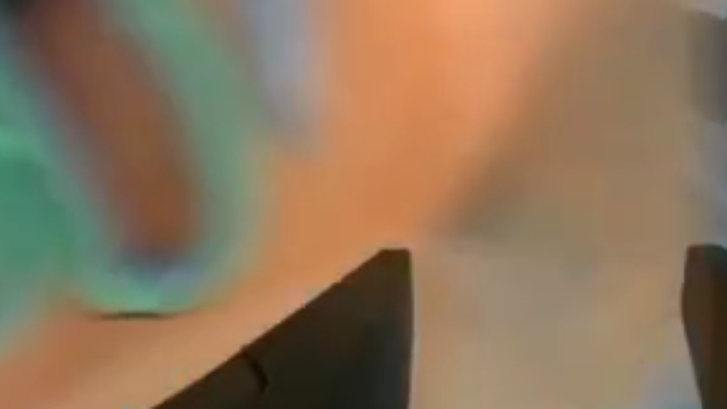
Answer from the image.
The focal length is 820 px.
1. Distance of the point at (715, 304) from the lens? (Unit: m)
The depth is 0.091 m.
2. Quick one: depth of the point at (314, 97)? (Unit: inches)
The point at (314, 97) sits about 7.0 in away.
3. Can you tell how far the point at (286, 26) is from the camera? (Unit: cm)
16.8 cm or so.
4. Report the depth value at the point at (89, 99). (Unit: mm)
Maybe 159 mm.
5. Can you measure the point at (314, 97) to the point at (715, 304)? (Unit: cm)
Roughly 10.6 cm in a straight line.
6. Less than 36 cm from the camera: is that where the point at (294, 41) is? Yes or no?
Yes
